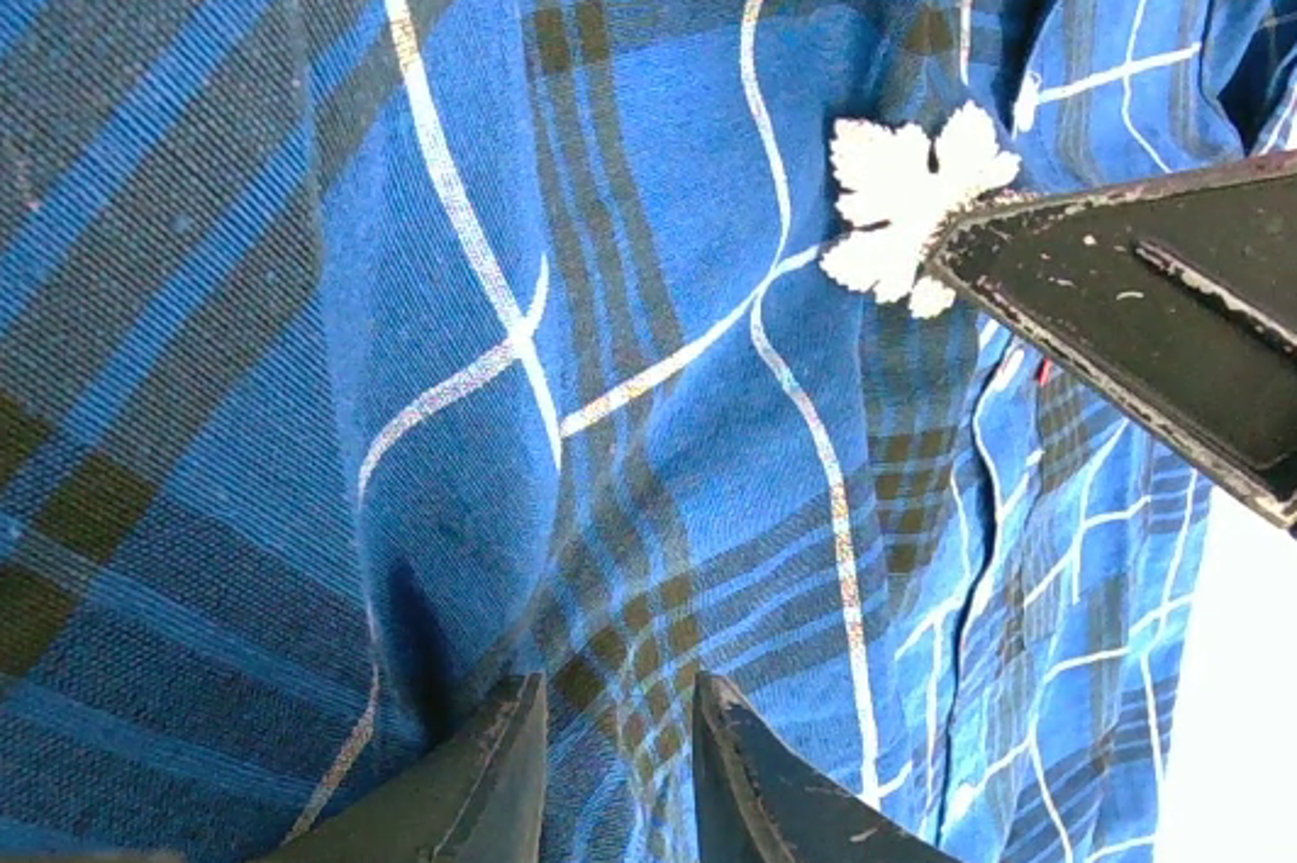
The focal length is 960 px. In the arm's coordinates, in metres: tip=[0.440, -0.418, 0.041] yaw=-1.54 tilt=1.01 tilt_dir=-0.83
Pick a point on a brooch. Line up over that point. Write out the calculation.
Brooch: pixel (913, 196)
Spot straight below the gripper: (598, 691)
Gap right in the image ≈ 0.087 m
Gap up in the image ≈ 0.078 m
Image right, in the arm's axes = (cos(yaw), sin(yaw)) = (cos(-1.54), sin(-1.54)) = (0.031, -1.000)
Image up, in the arm's axes = (-sin(yaw), cos(yaw)) = (1.000, 0.031)
Move = gap right · image right + gap up · image up = 0.087 · (0.031, -1.000) + 0.078 · (1.000, 0.031) = (0.081, -0.085) m
Goal = tip + move = (0.440, -0.418) + (0.081, -0.085) = (0.521, -0.503) m
Distance to move = √(0.081² + (-0.085)²) = 0.117 m
Lined up to begin with (within 0.02 m)? 0.117 ≥ 0.02, so no
